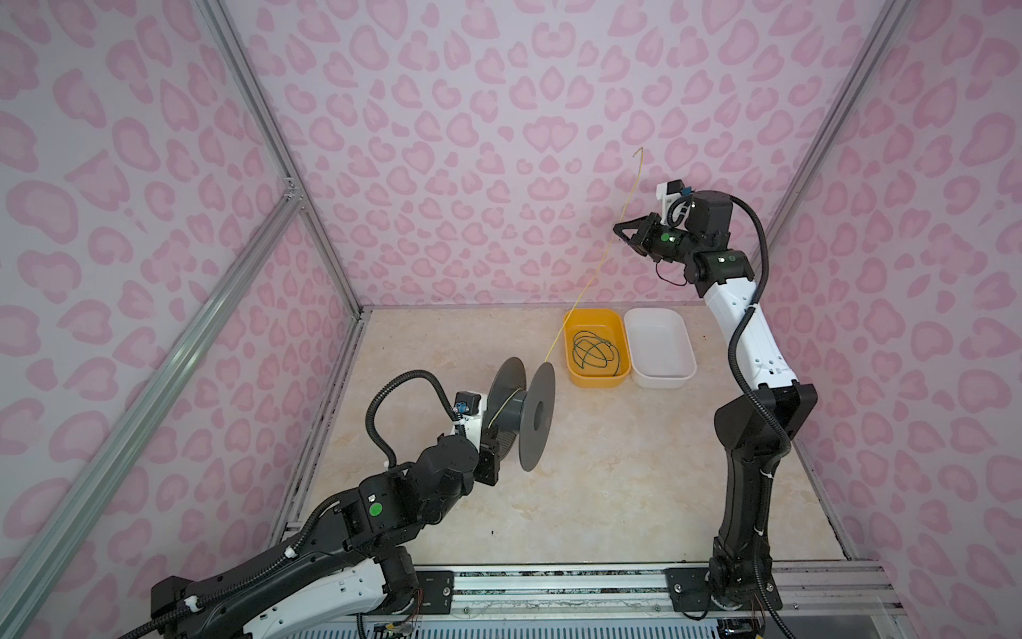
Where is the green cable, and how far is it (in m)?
(591, 349), 1.108 m
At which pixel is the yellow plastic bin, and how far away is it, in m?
(597, 352), 1.118 m
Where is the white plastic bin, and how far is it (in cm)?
(657, 336), 118.6 cm
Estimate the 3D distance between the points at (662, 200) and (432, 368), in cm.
70.6
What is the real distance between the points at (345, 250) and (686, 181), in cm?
91.2
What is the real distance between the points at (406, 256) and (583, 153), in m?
0.549
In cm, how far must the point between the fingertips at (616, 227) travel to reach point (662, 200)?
10.6
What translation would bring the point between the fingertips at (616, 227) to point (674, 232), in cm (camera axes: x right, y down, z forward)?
8.2, 4.0, -10.3
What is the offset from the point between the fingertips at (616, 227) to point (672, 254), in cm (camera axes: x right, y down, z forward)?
7.8, 7.9, -10.1
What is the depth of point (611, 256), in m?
1.135
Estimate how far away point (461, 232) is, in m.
1.071
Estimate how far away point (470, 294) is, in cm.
123.5
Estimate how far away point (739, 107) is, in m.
0.845
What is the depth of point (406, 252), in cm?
111.2
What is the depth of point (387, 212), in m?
1.026
